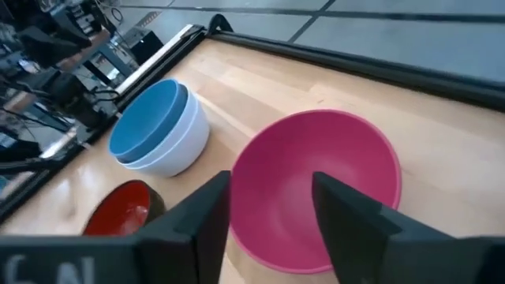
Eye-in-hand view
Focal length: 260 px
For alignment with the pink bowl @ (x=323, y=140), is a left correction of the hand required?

nope

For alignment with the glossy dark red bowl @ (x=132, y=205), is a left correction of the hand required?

yep

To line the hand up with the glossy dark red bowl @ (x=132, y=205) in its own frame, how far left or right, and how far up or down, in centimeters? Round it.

18 centimeters to the left, 15 centimeters down

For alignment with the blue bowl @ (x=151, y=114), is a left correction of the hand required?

yep

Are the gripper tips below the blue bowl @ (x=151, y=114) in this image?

yep

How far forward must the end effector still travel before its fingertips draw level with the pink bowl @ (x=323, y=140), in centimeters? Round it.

15 centimeters

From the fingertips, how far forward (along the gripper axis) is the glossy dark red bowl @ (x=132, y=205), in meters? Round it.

0.20 meters

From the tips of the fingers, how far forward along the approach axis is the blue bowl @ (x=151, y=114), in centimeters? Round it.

33 centimeters

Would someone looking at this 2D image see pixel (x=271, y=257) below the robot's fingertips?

yep

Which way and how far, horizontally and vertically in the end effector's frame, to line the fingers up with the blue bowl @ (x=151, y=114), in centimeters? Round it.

18 centimeters to the left, 6 centimeters down

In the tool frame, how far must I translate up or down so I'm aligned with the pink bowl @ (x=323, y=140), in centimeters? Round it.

4 centimeters down

